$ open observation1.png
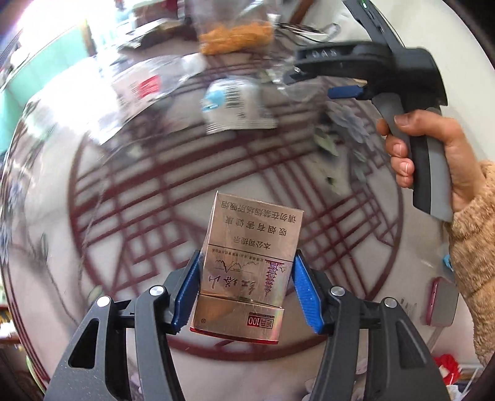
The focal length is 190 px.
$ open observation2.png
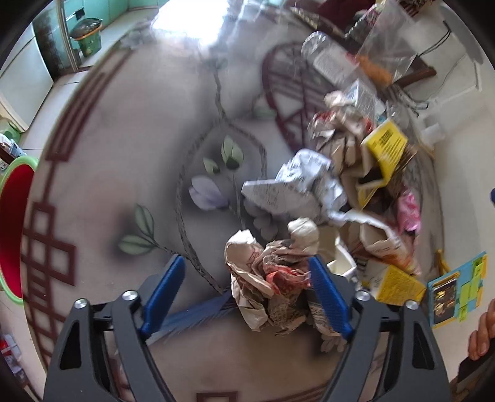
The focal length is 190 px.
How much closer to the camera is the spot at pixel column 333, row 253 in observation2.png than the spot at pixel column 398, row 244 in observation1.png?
5.7 centimetres.

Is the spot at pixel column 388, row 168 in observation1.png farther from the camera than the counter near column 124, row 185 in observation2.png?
Yes.

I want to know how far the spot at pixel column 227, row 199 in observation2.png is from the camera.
15.5 centimetres.

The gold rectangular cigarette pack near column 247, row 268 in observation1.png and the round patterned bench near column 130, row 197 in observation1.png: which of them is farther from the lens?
The round patterned bench.

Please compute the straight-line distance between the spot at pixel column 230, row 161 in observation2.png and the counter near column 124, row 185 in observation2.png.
9.3 centimetres.

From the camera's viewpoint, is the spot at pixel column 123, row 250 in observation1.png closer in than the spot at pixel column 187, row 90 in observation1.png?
Yes.

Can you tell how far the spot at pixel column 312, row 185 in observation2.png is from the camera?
12.6 centimetres.

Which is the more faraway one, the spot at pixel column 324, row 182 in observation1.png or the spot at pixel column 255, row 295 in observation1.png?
The spot at pixel column 324, row 182 in observation1.png.

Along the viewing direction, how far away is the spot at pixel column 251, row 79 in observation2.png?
19.2 centimetres.

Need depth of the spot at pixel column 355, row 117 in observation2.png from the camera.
13.3 centimetres.

